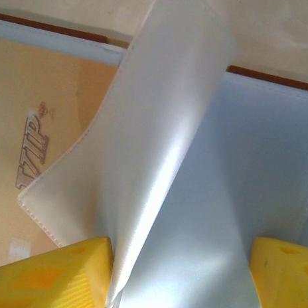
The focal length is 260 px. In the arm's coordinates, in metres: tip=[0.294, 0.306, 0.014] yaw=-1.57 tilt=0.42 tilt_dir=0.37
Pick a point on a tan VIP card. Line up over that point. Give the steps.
Tan VIP card: pixel (34, 131)
Spot straight below the gripper: (185, 250)
Error right in the picture ≈ -0.054 m
Error up in the picture ≈ 0.042 m
Picture right, in the arm's axes = (cos(yaw), sin(yaw)) = (cos(-1.57), sin(-1.57)) = (0.001, -1.000)
Picture up, in the arm's axes = (-sin(yaw), cos(yaw)) = (1.000, 0.001)
Move = error right × picture right + error up × picture up = -0.054 × (0.001, -1.000) + 0.042 × (1.000, 0.001) = (0.042, 0.054) m
Goal = tip + move = (0.294, 0.306) + (0.042, 0.054) = (0.336, 0.360) m
Length of the move = √(0.042² + 0.054²) = 0.068 m
Lined up before moving (within 0.02 m)? 0.068 ≥ 0.02, so no
